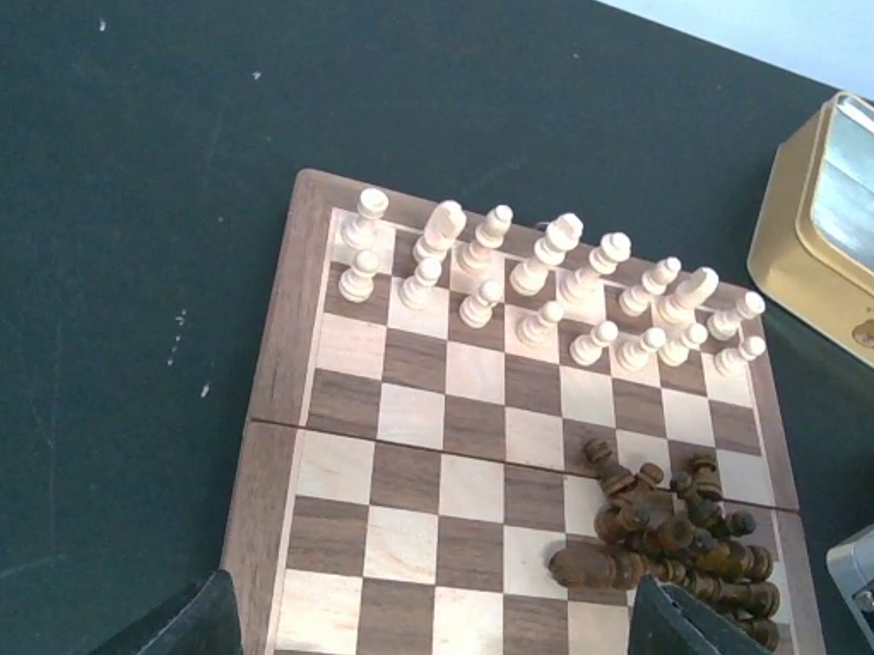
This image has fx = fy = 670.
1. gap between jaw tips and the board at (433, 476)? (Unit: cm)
19.9 cm
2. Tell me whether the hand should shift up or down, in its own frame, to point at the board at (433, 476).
down
